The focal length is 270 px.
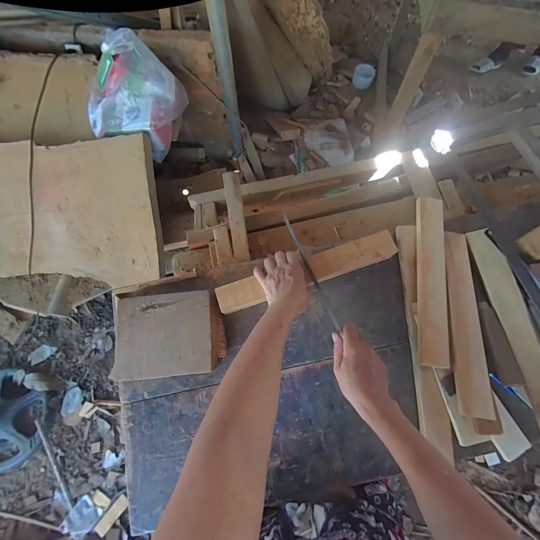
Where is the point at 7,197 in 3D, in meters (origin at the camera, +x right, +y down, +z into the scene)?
(-0.945, -0.262, 0.983)

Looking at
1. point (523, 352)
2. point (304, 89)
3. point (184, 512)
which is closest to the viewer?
point (184, 512)

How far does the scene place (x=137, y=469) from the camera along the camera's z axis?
0.476 meters

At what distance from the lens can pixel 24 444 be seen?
3.682 feet

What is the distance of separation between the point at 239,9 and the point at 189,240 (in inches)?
36.89

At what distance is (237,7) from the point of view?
98.2 centimetres

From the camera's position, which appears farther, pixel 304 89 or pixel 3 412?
pixel 304 89

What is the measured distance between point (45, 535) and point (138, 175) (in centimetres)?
141.2

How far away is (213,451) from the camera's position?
0.767 feet

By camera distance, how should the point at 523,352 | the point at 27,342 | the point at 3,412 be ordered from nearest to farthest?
the point at 523,352, the point at 3,412, the point at 27,342

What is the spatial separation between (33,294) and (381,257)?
54.72 inches

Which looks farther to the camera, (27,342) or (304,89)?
(304,89)

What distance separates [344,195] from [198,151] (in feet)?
3.352

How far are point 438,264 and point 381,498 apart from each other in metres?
0.499

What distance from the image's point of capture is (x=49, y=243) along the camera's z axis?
3.346ft

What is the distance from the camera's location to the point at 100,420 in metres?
1.159

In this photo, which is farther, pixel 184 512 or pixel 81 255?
pixel 81 255

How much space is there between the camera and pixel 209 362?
18.27 inches

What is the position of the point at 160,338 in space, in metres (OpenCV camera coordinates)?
(-0.191, 0.119, 0.476)

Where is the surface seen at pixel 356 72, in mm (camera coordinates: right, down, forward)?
(517, -1178, 1636)

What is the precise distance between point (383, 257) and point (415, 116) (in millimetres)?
1520

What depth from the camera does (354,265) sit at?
50.4 cm

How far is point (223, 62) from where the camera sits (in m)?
1.030
